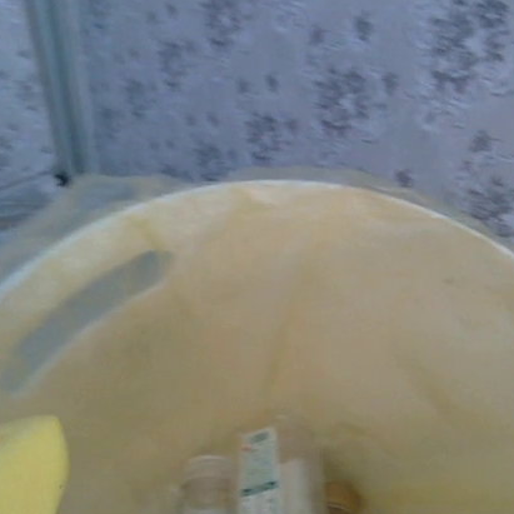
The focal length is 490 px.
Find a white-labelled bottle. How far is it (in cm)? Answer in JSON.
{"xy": [258, 488], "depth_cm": 33.1}
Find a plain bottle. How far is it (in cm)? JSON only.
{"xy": [205, 505], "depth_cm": 36.6}
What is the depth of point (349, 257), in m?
0.243
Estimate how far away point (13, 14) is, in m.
0.486
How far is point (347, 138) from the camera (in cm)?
30.3
